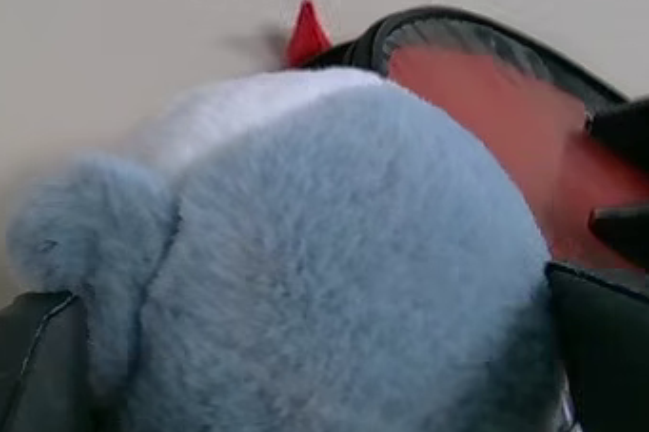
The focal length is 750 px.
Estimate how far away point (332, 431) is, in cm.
8.5
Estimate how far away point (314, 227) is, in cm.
8.9
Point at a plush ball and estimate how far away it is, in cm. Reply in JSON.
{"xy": [328, 322], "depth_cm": 8.6}
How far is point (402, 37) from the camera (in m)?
0.194
